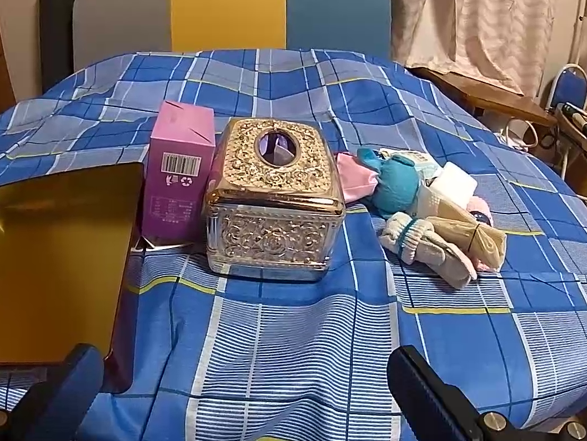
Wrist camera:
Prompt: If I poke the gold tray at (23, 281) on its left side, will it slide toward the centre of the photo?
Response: yes

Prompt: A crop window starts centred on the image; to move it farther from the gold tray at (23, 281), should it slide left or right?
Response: right

